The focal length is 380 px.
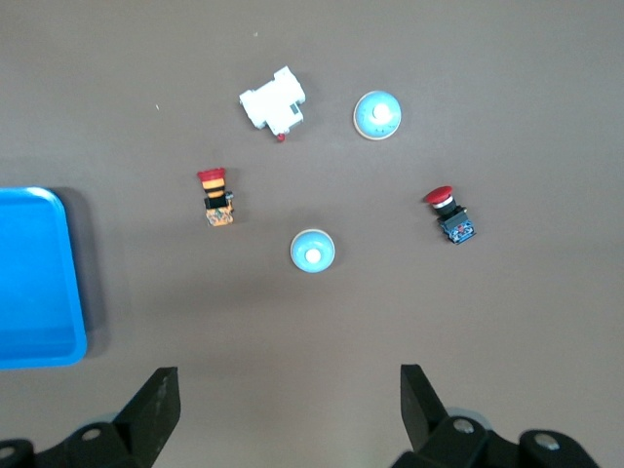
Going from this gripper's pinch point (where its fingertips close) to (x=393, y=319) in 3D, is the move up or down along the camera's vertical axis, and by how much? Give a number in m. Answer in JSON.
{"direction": "down", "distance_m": 0.068}

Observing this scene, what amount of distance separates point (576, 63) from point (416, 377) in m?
0.569

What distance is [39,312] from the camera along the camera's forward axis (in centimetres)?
56.7

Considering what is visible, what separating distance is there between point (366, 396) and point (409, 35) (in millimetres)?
534

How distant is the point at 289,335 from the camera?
1.895 feet

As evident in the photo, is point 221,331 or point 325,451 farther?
point 325,451

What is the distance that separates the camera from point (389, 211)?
0.545 m

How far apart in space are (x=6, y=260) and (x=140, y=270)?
19.8 cm

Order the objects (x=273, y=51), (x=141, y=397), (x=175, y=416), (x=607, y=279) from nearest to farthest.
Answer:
1. (x=141, y=397)
2. (x=175, y=416)
3. (x=273, y=51)
4. (x=607, y=279)

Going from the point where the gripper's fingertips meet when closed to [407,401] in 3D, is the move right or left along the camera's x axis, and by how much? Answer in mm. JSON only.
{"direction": "right", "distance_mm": 45}

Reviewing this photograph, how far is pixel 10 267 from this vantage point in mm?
555

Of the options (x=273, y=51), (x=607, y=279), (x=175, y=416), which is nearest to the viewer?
(x=175, y=416)

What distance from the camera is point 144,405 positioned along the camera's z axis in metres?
0.119

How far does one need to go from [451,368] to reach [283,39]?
0.543m

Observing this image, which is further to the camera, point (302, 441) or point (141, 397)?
point (302, 441)

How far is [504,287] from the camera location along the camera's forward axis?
22.20 inches

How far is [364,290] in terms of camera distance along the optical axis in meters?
0.566

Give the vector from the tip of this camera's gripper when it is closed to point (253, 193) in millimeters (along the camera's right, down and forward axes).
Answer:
(-77, -120, 377)

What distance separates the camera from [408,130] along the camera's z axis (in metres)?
0.525

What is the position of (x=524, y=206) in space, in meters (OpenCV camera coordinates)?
(0.304, -0.042, 0.543)

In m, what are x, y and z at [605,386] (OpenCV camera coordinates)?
(0.461, 0.239, 0.591)

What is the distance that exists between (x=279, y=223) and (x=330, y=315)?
15.9 cm

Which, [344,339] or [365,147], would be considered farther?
[344,339]

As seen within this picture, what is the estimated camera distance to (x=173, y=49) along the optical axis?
1.664 feet

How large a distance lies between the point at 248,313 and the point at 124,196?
24.8cm

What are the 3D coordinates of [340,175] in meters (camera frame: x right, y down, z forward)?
(0.038, -0.085, 0.537)

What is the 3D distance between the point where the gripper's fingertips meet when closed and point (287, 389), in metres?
0.468
